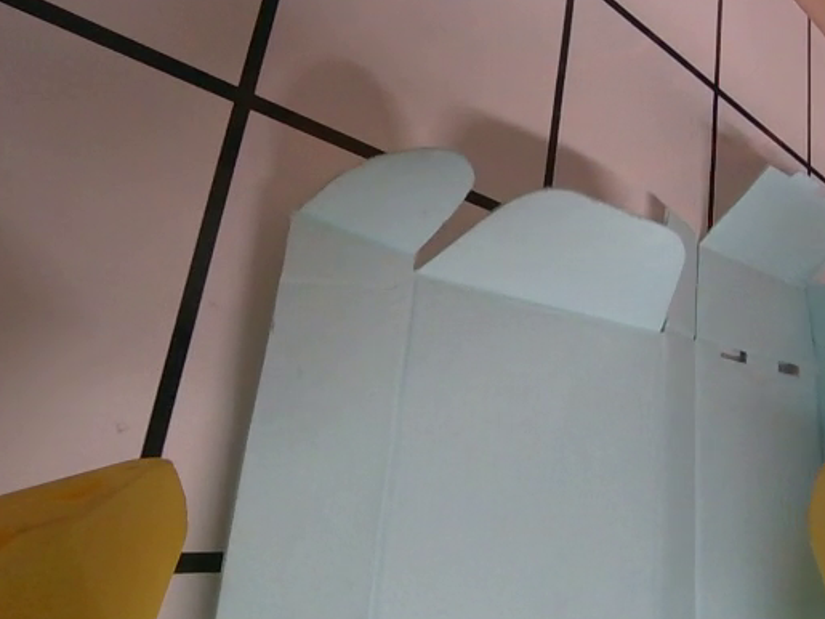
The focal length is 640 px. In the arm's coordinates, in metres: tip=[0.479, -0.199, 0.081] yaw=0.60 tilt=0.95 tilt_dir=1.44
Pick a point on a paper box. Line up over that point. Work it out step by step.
Paper box: pixel (487, 457)
Where the gripper would land: (289, 453)
Offset right in the image ≈ 0.059 m
Offset up in the image ≈ -0.005 m
Image right, in the arm's axes = (cos(yaw), sin(yaw)) = (cos(0.60), sin(0.60)) = (0.825, 0.565)
Image up, in the arm's axes = (-sin(yaw), cos(yaw)) = (-0.565, 0.825)
Move = offset right * image right + offset up * image up = 0.059 * (0.825, 0.565) + (-0.005) * (-0.565, 0.825) = (0.051, 0.029) m
New position = tip + move = (0.479, -0.199) + (0.051, 0.029) = (0.530, -0.170) m
Length of the move = sqrt(0.051^2 + 0.029^2) = 0.059 m
Lined up before the move (within 0.02 m)? 0.059 >= 0.02, so no
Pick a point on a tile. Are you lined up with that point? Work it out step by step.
Tile: pixel (417, 34)
Where the gripper would land: (289, 453)
Offset right in the image ≈ 0.030 m
Offset up in the image ≈ 0.114 m
Image right, in the arm's axes = (cos(yaw), sin(yaw)) = (cos(0.60), sin(0.60)) = (0.825, 0.565)
Image up, in the arm's axes = (-sin(yaw), cos(yaw)) = (-0.565, 0.825)
Move = offset right * image right + offset up * image up = 0.030 * (0.825, 0.565) + 0.114 * (-0.565, 0.825) = (-0.040, 0.111) m
New position = tip + move = (0.479, -0.199) + (-0.040, 0.111) = (0.439, -0.088) m
Length of the move = sqrt((-0.040)^2 + 0.111^2) = 0.118 m
Lined up (within 0.02 m)? 0.118 >= 0.02, so no
